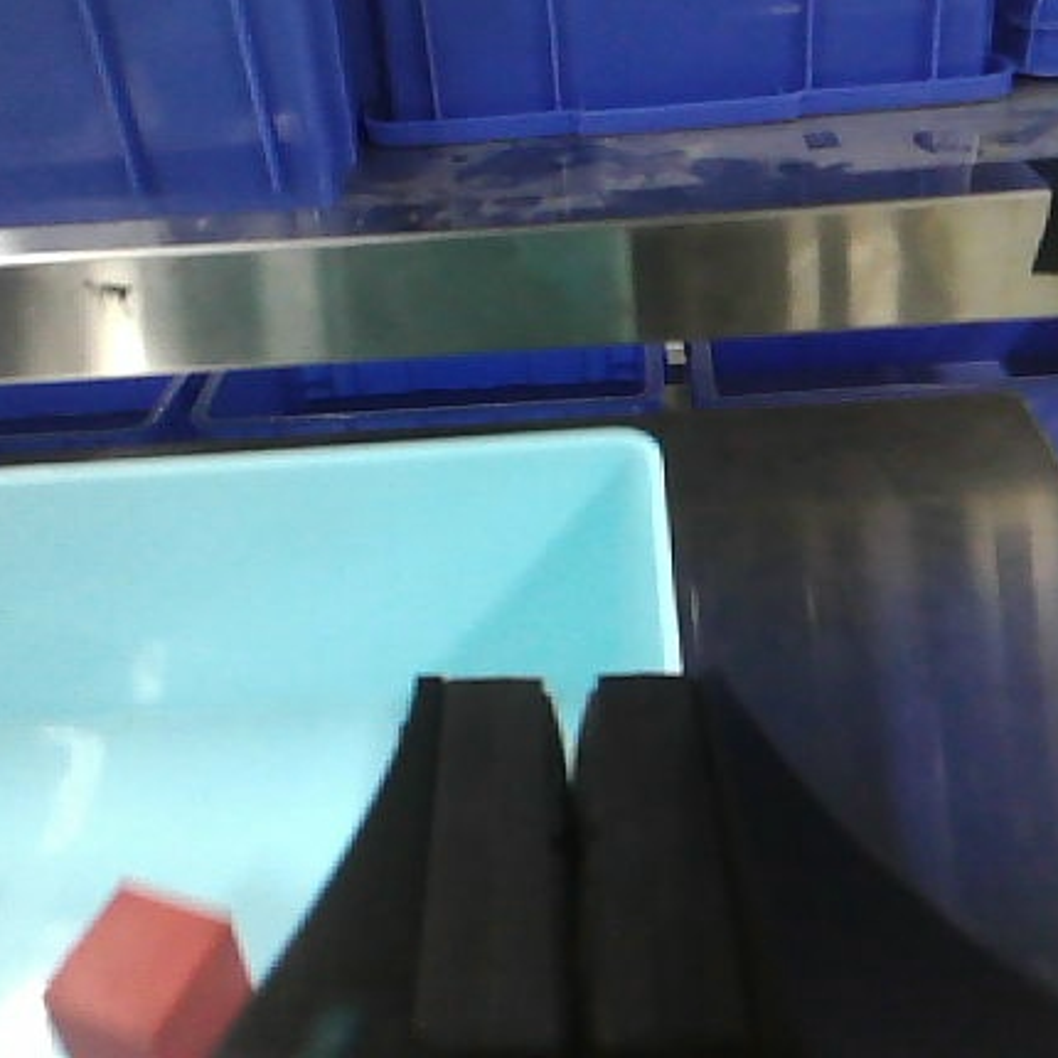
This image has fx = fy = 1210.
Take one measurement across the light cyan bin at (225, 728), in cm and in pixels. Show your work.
Physical size ≈ 14.2 cm
Edge pixels: (208, 455), (239, 934)
Apparent size = √((239 − 208)² + (934 − 455)²) = 480 px
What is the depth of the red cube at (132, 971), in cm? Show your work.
Physical size ≈ 4.5 cm
Edge pixels: (60, 971), (244, 971)
Apparent size = 244 − 60 = 184 px
Depth = focal length × physical size / apparent size = 1210 × 4.5 / 184 = 29.6 cm
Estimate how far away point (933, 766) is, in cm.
39.0
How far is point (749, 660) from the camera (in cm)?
43.6
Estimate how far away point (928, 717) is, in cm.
40.8
